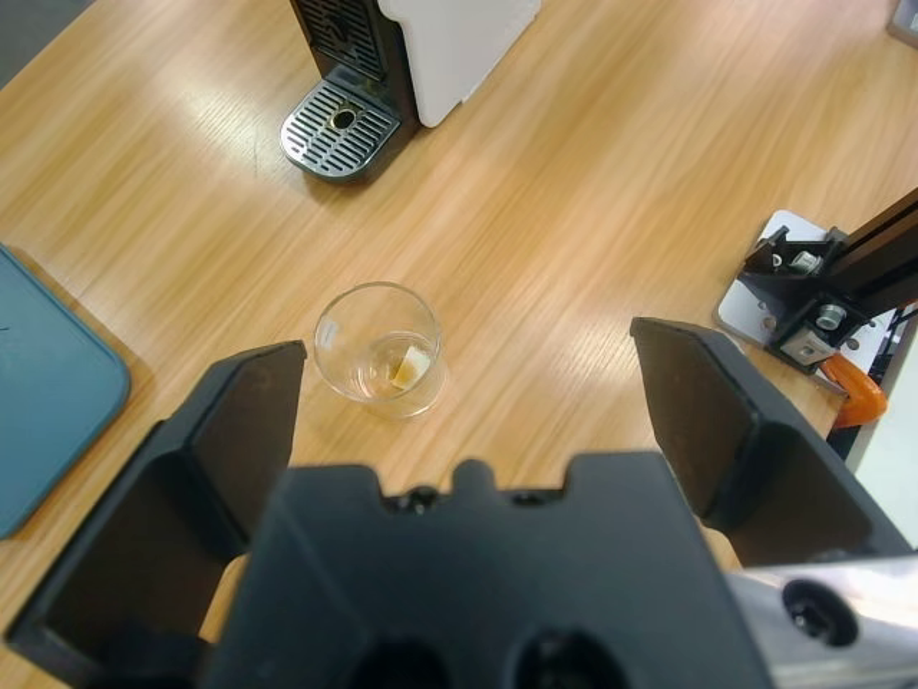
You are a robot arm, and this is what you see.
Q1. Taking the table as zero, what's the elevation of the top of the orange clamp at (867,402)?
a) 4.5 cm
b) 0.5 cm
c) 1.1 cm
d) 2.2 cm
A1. d

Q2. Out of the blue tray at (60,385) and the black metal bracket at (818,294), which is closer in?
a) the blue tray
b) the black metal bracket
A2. b

